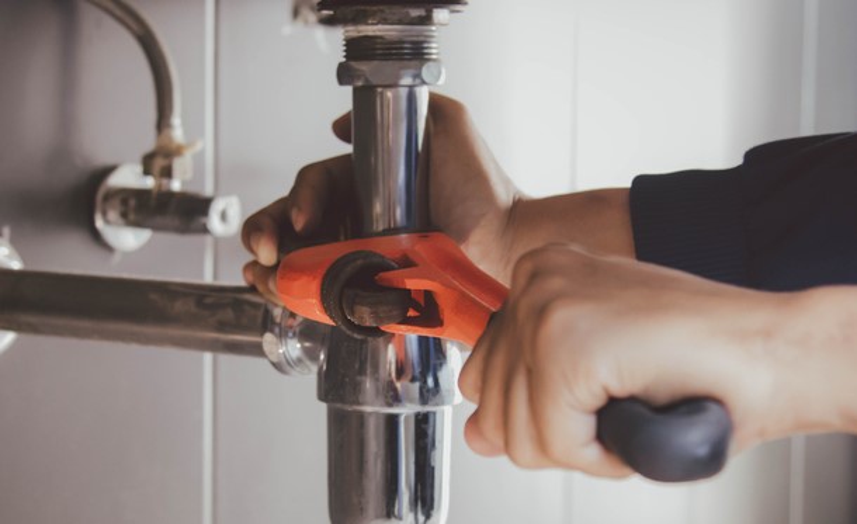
<question>Please compute the straight-line distance between the orange pipe wrench located at (392, 287) and the chrome pipe located at (389, 158). I need it in millimetres.</question>
<answer>99 mm</answer>
<question>How broad is the chrome pipe located at (389, 158)? I need it in millimetres.</question>
<answer>29 mm</answer>
<question>What's the distance to the orange pipe wrench located at (392, 287) from the camera position? I need it in millimetres.</question>
<answer>789 mm</answer>
